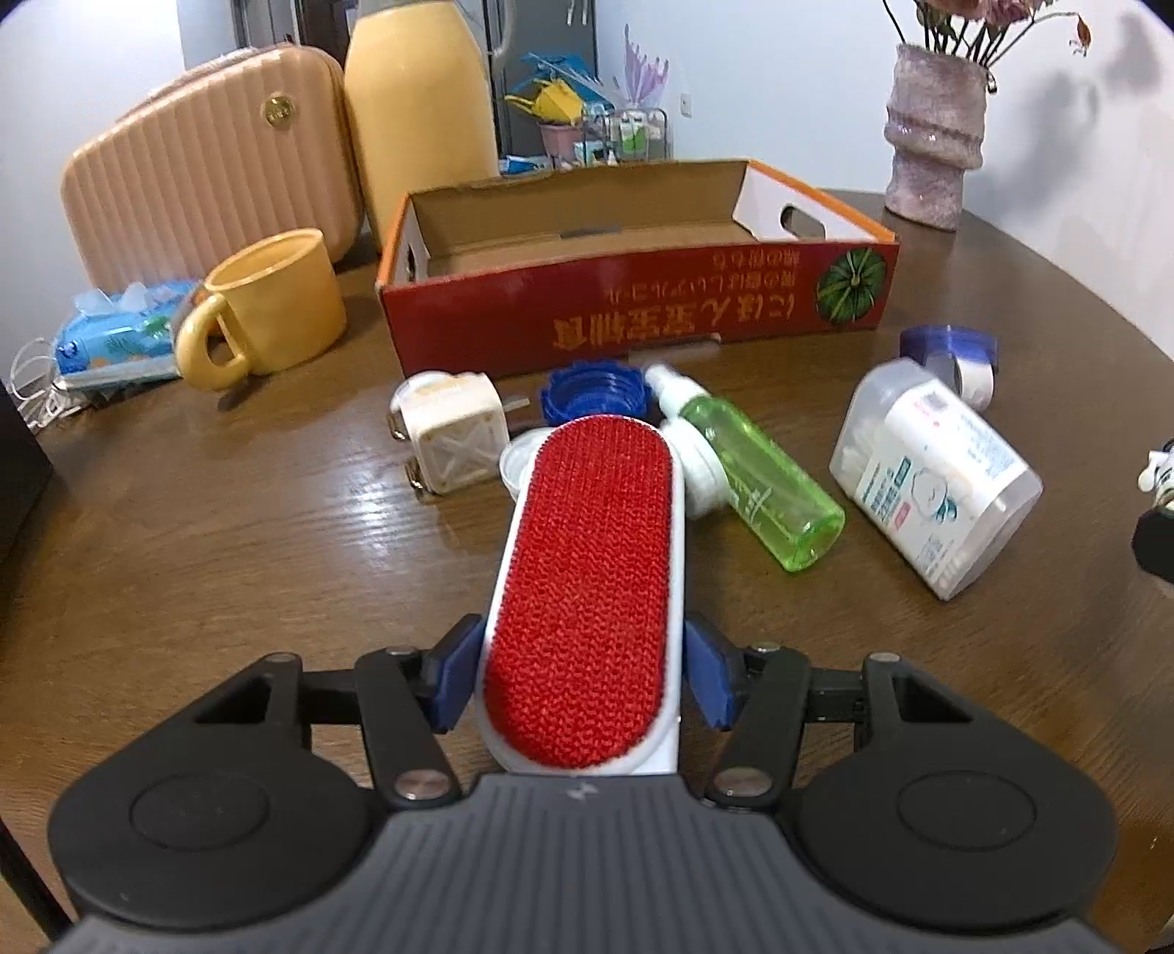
Toward the green bottle, the yellow mug must move in the image in this vertical direction: down.
If the robot picked up the blue cap at x=595, y=393, it would carry it to the yellow mug by moving it to the left in the frame.
The way the cotton-swab tub at x=932, y=470 must go, vertically in the frame, to land at the open red cardboard box at x=639, y=309 is up.
If the cotton-swab tub at x=932, y=470 were picked up and set down at the open red cardboard box at x=639, y=309, it would have traveled across the image to the left.
